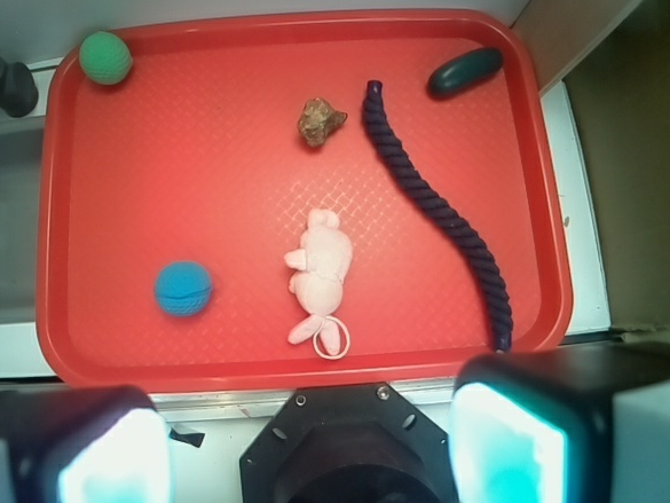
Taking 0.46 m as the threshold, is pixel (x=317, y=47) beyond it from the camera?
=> nope
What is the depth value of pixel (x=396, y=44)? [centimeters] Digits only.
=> 32.6
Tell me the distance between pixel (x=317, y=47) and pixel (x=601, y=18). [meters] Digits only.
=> 0.212
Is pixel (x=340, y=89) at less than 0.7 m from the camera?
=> yep
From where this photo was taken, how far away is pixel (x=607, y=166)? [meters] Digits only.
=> 0.304
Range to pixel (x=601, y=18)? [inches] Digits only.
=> 9.6
